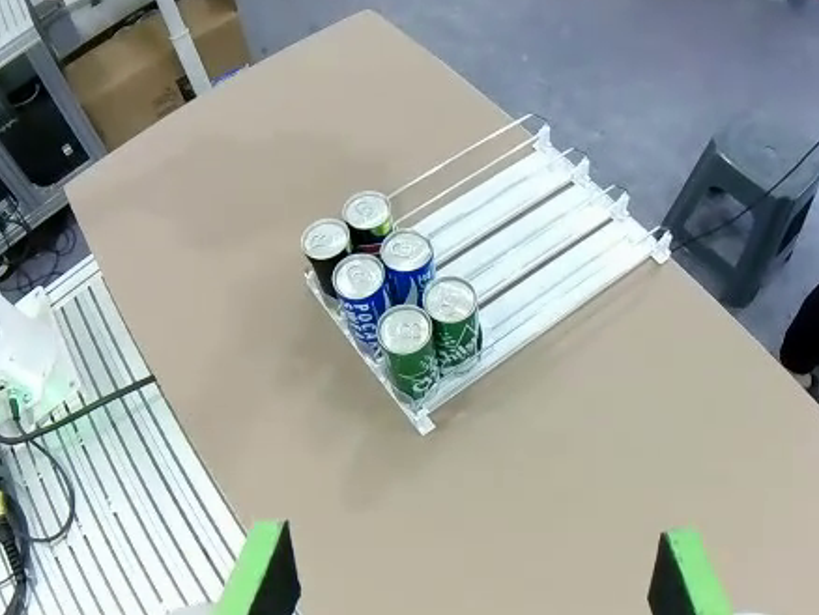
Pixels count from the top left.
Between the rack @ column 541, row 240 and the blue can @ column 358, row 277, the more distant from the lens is the rack.
